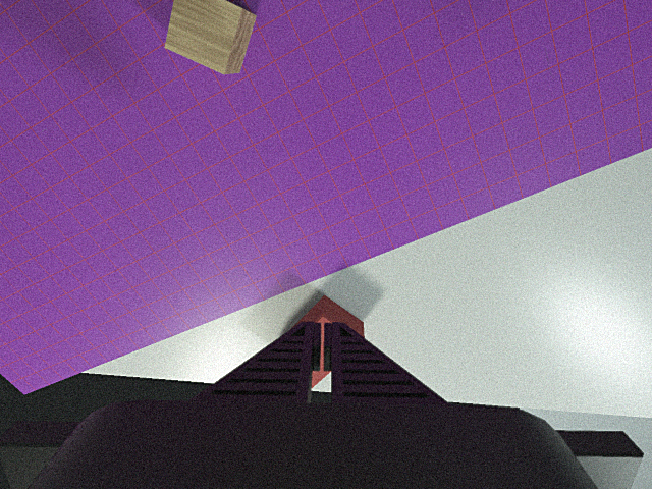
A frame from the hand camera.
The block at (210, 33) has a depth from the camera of 5.2 in.
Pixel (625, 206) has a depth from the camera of 7.0 in.
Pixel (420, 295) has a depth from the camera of 8.1 in.
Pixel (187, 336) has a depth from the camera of 8.9 in.
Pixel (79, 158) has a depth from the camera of 7.1 in.
